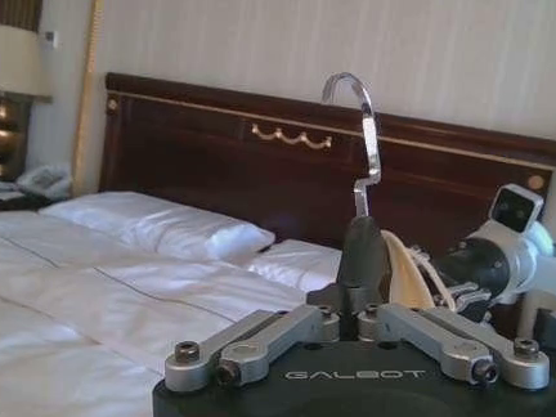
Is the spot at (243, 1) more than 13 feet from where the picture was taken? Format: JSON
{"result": false}
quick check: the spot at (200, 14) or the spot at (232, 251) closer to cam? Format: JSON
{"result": "spot at (232, 251)"}
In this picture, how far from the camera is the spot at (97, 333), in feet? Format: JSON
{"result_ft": 3.6}
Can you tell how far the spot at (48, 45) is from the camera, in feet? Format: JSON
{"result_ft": 8.7}
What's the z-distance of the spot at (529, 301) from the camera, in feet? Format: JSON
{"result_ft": 5.5}
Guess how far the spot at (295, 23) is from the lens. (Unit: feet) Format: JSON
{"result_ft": 6.6}
